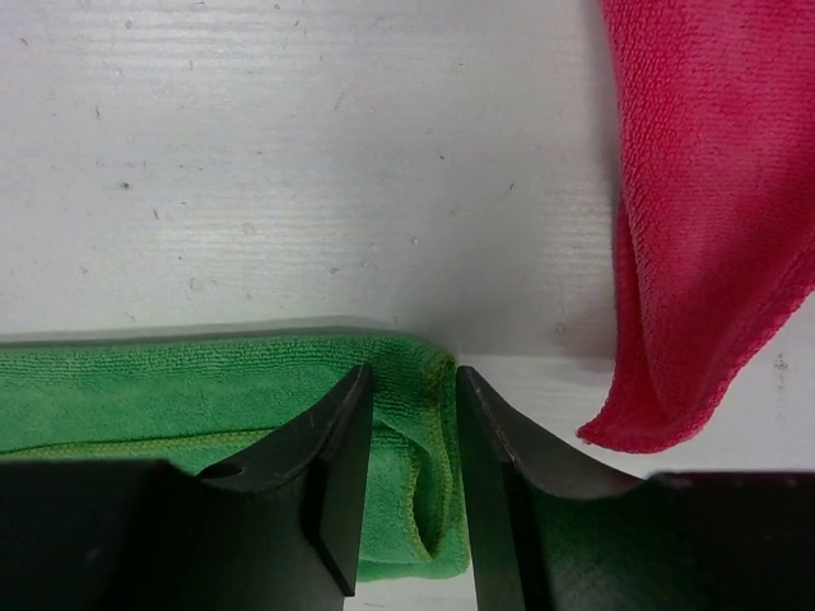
**If the camera-carrying gripper advances 0.8 inches, do the fingertips stop short of the point even with the green towel at x=191, y=396? Return JSON.**
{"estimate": false}

**Is the gripper located left or right of the green towel at x=191, y=396 in the camera view? Return JSON.**
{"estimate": "right"}

**Answer down or up: on screen, which way is the green towel at x=191, y=396 from the pink-red towel at x=713, y=217? Return JSON.**
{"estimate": "down"}

**is the green towel at x=191, y=396 left or right of the pink-red towel at x=713, y=217 in this picture? Return JSON.**
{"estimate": "left"}

**compared to the pink-red towel at x=713, y=217, is the green towel at x=191, y=396 farther from or closer to the camera? Return JSON.**
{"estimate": "farther"}

